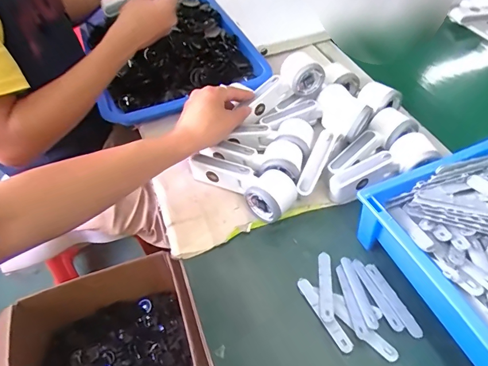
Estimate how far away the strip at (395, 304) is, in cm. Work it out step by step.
Endpoints: (368, 264), (420, 338)
Real span ≈ 10.8 cm
Span in the image = √((420 - 368)² + (338 - 264)²) = 90 px
Focal length ≈ 380 px
Depth = focal length · real span / span in the image = 380 · 10.8 / 90 = 45.6 cm
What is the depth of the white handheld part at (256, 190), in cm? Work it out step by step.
Endpoints: (195, 154), (286, 210)
Real span ≈ 15.9 cm
Span in the image = √((286 - 195)² + (210 - 154)²) = 107 px
Depth = focal length · real span / span in the image = 380 · 15.9 / 107 = 56.5 cm
